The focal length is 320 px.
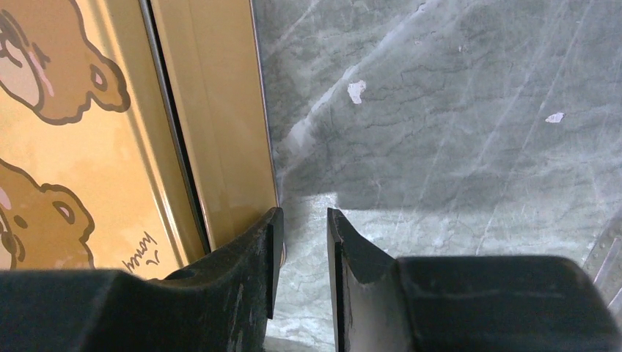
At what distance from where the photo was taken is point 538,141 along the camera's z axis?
125 millimetres

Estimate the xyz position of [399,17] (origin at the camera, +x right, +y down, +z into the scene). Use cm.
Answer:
(3.1, -5.9, 11.9)

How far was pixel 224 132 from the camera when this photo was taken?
114 millimetres

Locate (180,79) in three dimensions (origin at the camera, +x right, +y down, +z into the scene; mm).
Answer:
(-40, -28, 92)

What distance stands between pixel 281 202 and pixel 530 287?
5.47 inches

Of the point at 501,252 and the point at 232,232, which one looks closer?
the point at 232,232

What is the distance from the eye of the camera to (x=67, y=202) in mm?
107

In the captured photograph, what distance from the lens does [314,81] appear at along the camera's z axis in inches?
5.37

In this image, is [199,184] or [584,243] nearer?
[199,184]

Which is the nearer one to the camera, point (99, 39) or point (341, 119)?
point (99, 39)

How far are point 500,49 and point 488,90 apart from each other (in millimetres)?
15

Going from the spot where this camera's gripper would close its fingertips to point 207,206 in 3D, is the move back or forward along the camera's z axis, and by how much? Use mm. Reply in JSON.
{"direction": "back", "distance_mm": 43}

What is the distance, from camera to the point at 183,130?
96 mm

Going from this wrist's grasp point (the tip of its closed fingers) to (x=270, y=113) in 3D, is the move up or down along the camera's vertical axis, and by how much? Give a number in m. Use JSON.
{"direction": "up", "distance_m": 0.047}

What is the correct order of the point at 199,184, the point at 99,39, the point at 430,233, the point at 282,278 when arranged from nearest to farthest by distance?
the point at 99,39
the point at 199,184
the point at 430,233
the point at 282,278

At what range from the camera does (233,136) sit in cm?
12.0

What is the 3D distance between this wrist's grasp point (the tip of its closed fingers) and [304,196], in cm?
1.4

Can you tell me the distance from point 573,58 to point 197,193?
0.14 meters

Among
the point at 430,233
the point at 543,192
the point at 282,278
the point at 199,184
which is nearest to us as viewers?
the point at 199,184

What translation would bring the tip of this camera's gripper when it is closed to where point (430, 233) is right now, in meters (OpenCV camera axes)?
(0.061, 0.010, 0.004)

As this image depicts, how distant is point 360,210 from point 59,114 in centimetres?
12.2

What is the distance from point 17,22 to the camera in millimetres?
84

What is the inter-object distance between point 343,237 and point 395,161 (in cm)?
5.3

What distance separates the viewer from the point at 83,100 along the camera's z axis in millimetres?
87

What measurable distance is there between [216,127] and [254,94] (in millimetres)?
28

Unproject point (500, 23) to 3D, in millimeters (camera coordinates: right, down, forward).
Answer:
(66, -54, 112)

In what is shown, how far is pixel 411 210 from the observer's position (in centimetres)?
15.1
